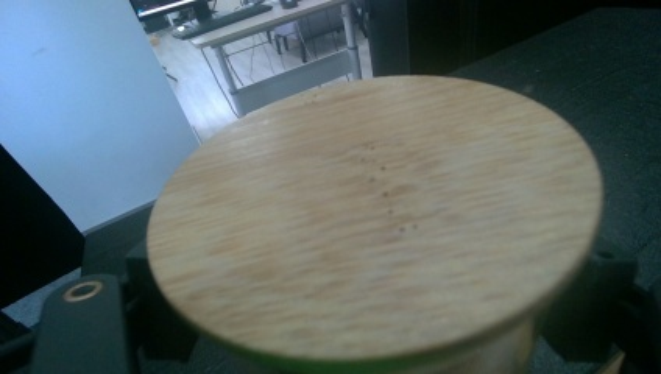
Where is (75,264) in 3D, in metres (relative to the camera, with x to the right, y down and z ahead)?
(-0.874, 0.264, 1.152)

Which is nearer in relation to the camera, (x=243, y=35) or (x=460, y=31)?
(x=243, y=35)

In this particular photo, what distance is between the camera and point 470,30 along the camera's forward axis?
142.6 centimetres

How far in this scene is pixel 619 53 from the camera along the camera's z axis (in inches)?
9.95

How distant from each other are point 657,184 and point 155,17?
171.5cm

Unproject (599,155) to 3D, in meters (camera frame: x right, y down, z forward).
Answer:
(0.135, -0.016, 0.169)

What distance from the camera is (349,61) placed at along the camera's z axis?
6.676 ft

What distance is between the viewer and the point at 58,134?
1.343 m

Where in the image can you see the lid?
(373, 211)

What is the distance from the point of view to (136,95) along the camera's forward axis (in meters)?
1.434

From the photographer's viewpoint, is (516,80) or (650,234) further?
(516,80)

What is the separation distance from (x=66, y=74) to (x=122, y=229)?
147.2cm

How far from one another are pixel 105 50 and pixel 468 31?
1.483 meters

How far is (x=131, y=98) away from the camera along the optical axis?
4.686 feet

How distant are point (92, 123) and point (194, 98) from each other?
5.927 ft

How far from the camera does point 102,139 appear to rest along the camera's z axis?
4.701 feet

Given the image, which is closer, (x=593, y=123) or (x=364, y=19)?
(x=593, y=123)

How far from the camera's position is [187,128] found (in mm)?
1612
